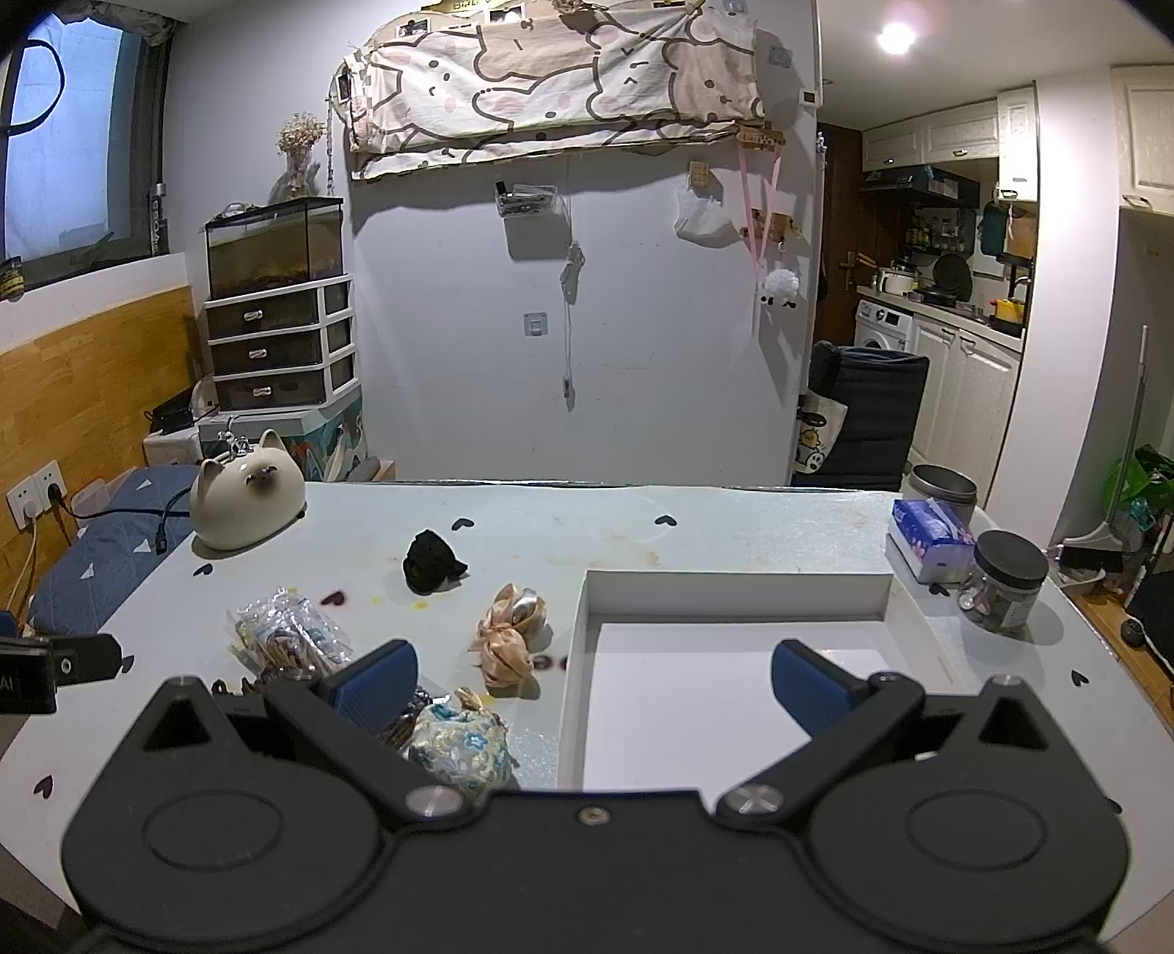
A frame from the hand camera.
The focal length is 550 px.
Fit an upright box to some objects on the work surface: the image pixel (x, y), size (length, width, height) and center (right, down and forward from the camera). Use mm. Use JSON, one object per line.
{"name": "peach satin scrunchie", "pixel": [515, 615], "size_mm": [89, 56, 39], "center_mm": [-71, 142, 459]}

